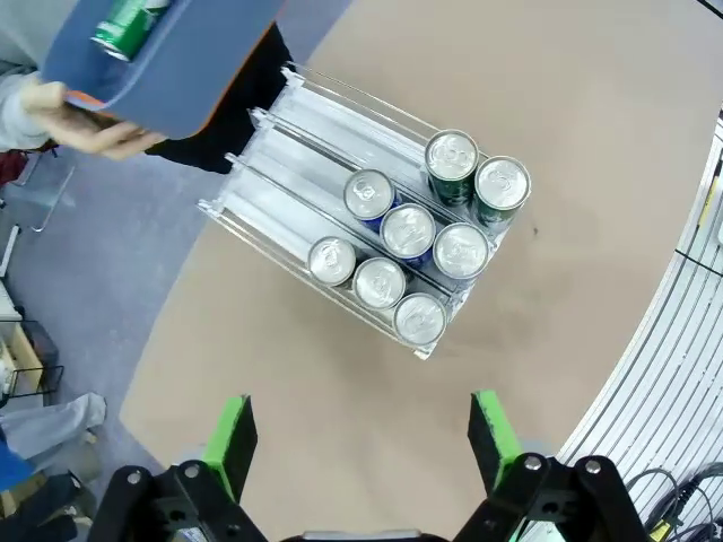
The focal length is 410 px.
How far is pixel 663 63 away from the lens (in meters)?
0.438

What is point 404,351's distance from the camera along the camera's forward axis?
50.8 cm

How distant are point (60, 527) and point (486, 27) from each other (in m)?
2.796

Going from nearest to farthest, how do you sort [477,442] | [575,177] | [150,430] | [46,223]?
[477,442] → [575,177] → [150,430] → [46,223]

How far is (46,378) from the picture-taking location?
1707 mm

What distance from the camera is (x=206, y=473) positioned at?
3.69 inches

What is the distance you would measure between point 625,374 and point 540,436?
8.87 inches

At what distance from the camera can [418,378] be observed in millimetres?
503

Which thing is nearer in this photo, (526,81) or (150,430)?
(526,81)

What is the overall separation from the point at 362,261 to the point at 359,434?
24.4 cm

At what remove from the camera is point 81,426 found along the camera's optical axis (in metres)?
1.536

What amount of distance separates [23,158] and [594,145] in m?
2.359

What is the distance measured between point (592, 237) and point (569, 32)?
314 millimetres

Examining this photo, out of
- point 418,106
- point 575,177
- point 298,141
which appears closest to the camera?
point 575,177

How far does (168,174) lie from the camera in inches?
65.67

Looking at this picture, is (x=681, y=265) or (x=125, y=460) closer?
(x=681, y=265)

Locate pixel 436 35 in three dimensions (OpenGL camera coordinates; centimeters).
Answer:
(10.6, 34.9, -51.7)

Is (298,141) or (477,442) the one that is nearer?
(477,442)

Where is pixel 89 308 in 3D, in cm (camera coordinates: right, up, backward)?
(-138.7, -17.5, -172.8)

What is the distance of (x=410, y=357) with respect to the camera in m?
0.507

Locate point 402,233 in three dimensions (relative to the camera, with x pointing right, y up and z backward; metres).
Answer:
(0.036, 0.038, -0.373)

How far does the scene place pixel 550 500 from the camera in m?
0.088

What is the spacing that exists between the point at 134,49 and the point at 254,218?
0.953ft
